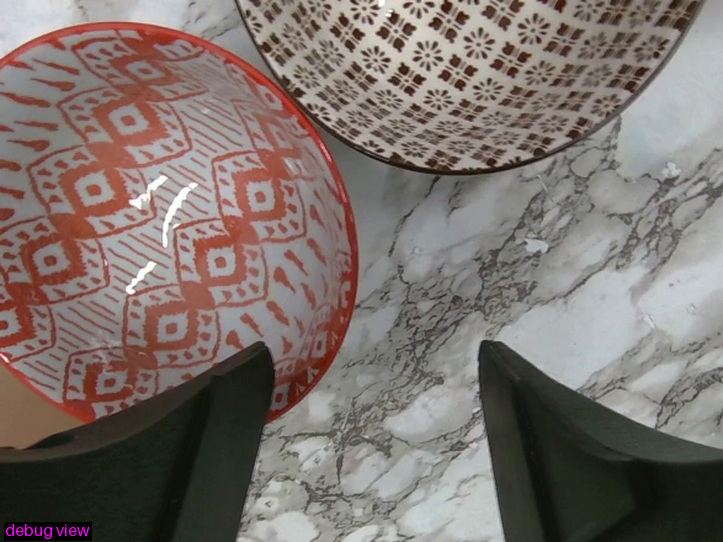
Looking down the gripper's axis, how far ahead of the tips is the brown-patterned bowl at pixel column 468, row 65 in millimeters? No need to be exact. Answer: 77 millimetres
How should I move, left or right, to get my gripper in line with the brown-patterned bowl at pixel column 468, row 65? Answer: right
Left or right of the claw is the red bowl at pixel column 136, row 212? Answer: left
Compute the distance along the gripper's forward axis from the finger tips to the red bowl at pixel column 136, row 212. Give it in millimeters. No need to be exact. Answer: 53 millimetres
